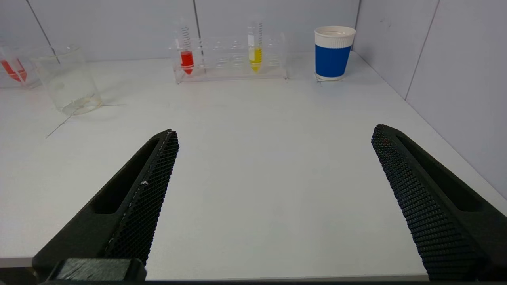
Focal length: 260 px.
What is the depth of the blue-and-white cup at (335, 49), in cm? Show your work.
True size ≈ 11.1 cm
Edge pixels: (335, 25), (335, 80)
Size in pixels = 80 − 25 = 55 px
Distance = focal length × true size ÷ size in pixels = 260 × 11.1 ÷ 55 = 52.5 cm
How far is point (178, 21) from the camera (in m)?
0.643
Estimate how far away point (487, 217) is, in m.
0.072
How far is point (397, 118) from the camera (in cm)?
40.5
